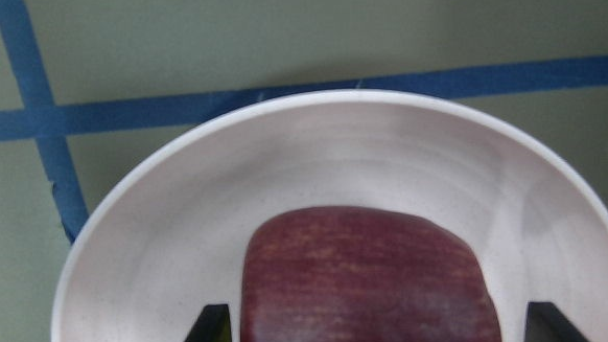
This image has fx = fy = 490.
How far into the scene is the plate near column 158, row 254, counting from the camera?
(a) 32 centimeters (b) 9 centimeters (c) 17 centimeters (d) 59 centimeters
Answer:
c
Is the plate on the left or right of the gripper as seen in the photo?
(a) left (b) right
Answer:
a
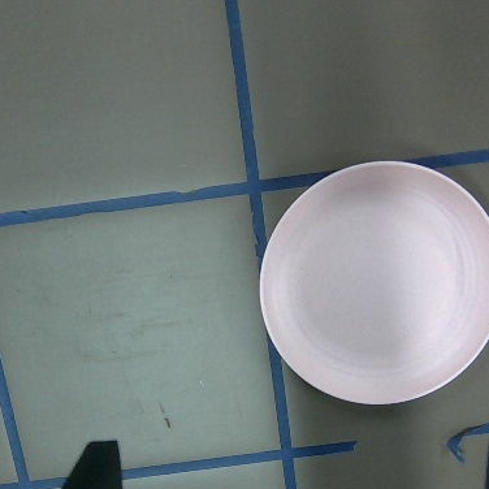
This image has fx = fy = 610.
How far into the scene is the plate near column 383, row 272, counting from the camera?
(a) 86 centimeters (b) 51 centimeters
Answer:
b
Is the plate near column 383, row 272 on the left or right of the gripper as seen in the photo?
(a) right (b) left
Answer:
a
